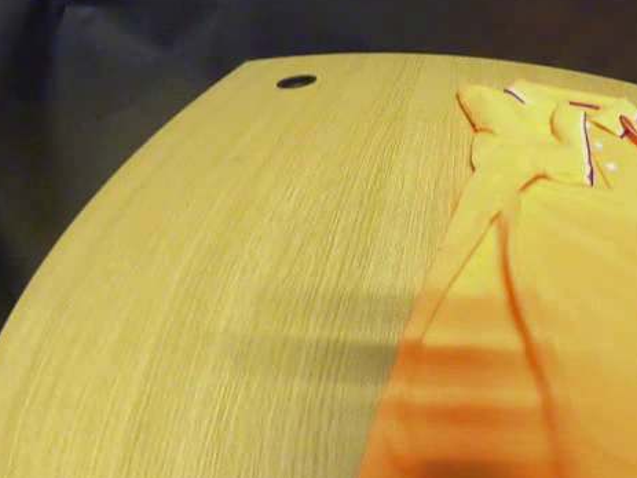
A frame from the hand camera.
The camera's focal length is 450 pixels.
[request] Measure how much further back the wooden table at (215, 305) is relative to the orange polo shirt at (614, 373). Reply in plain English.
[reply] The gap is 9.9 cm.
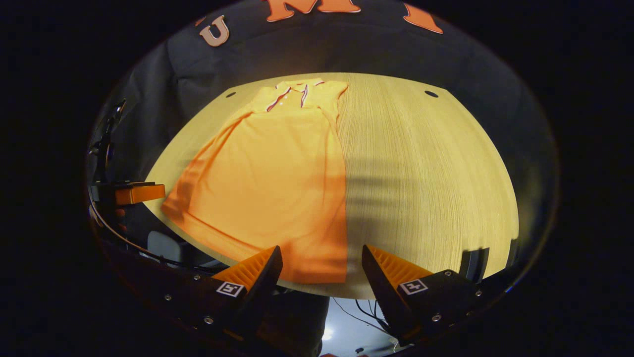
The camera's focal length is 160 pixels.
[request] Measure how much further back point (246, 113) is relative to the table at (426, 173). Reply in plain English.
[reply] The gap is 13.1 cm.
